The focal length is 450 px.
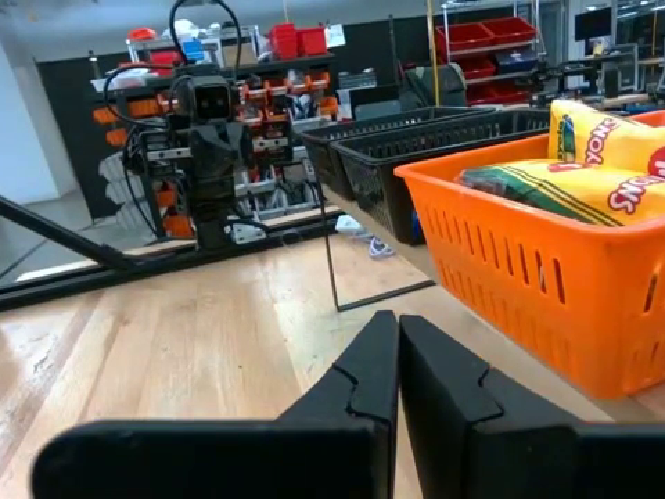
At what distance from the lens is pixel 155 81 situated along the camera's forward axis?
7.726 ft

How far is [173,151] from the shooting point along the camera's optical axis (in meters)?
0.563

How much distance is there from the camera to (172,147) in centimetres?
57.3

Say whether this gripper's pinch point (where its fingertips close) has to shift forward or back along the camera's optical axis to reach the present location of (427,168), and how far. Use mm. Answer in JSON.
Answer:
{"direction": "forward", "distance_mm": 89}

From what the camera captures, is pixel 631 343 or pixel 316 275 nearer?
pixel 631 343

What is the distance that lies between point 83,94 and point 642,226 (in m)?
4.005

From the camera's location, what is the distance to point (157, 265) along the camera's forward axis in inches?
28.65

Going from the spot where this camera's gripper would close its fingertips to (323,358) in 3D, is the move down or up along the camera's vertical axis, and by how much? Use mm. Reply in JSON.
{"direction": "down", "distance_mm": 84}

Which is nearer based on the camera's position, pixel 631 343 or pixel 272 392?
pixel 631 343

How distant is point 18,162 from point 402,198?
477.1 cm

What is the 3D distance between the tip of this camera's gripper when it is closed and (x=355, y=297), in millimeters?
428

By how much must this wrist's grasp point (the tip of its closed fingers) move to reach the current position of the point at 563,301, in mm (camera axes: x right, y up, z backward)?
(48, 5, -11)

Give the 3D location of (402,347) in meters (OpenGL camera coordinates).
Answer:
(0.014, -0.019, -0.086)

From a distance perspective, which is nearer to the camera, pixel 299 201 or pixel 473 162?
pixel 473 162

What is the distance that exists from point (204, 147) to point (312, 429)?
541mm

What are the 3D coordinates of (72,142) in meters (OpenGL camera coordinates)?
(-1.977, 0.819, -3.471)

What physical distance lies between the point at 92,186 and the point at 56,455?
399.7 centimetres

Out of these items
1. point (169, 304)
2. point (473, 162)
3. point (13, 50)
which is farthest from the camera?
point (13, 50)

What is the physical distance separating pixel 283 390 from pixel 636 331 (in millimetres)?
318

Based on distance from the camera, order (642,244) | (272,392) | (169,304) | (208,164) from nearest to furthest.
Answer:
(642,244), (272,392), (208,164), (169,304)

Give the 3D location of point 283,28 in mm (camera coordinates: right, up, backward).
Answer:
(-240, 1084, -2200)

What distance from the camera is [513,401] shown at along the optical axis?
2.37 inches

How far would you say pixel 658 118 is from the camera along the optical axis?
21.5 centimetres

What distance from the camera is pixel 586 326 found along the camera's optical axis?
114mm

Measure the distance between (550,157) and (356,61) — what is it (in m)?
4.541

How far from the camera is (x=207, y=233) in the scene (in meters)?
0.731

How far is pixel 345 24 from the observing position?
428.3 centimetres
